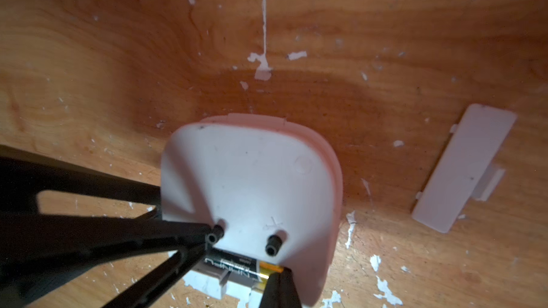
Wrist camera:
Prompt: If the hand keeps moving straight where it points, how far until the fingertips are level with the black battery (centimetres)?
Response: 1.2 centimeters

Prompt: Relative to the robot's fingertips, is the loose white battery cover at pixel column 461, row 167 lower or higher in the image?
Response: higher

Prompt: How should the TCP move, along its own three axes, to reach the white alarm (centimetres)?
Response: 1.4 centimeters left / 4.3 centimeters up / 1.8 centimeters forward

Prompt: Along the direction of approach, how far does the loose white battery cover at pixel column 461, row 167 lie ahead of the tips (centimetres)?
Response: 2.8 centimeters

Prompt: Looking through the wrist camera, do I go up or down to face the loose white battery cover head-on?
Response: up

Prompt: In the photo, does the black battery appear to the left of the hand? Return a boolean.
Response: true

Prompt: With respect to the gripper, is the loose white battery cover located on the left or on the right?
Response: right

